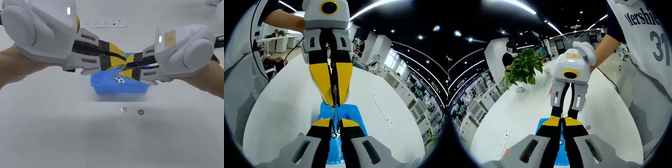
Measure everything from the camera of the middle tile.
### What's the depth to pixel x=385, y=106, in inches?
about 15.5 in

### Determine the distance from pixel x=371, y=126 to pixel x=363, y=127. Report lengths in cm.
about 10.3 cm

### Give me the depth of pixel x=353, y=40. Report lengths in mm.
about 1654 mm

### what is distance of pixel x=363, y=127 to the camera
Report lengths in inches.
about 6.9 in

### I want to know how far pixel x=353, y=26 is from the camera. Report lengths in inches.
about 128.7 in

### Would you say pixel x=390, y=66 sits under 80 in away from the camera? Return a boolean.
false

